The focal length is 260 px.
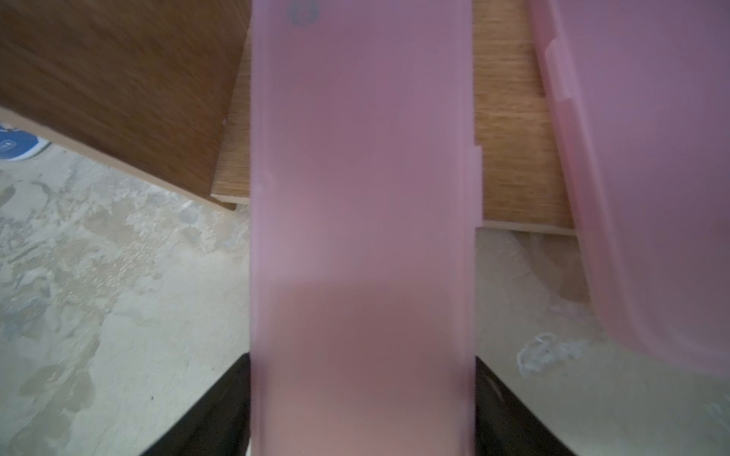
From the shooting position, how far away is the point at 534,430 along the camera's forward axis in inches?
2.46

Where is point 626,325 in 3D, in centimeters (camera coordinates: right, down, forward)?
(9.6, 3.3, 9.2)

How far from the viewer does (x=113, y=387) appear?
14.2 cm

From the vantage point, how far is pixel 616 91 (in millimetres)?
102

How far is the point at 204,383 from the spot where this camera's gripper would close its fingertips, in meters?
0.098

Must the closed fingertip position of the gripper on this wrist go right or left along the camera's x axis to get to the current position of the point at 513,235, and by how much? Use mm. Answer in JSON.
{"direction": "right", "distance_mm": 78}

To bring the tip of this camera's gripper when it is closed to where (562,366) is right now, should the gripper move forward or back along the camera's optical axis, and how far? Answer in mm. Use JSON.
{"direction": "forward", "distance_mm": 23}

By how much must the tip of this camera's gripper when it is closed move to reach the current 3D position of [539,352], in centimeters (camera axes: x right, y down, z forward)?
(8.4, 0.4, 2.5)

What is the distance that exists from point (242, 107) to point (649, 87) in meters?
0.180

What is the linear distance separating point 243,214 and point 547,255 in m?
0.166

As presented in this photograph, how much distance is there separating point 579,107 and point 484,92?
0.038 m

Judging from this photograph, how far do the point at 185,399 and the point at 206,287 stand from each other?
5.5cm

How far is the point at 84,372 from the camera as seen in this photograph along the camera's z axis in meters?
0.146

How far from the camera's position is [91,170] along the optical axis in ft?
0.569

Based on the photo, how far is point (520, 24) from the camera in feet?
0.426

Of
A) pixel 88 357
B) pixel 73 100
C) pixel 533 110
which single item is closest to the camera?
pixel 73 100

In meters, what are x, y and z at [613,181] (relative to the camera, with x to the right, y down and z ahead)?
(0.095, -0.016, 0.096)

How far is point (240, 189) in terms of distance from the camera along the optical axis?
0.130 meters

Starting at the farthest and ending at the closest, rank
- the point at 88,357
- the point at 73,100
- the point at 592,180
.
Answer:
1. the point at 88,357
2. the point at 592,180
3. the point at 73,100

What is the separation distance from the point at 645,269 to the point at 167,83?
0.190m

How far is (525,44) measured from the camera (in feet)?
0.418

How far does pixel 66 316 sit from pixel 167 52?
16.3 centimetres

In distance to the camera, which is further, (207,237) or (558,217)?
(207,237)

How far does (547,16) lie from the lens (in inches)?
4.52

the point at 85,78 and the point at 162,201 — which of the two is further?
the point at 162,201

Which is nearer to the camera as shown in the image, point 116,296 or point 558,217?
point 558,217

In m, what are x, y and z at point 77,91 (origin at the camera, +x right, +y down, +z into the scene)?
(-0.083, -0.037, 0.074)
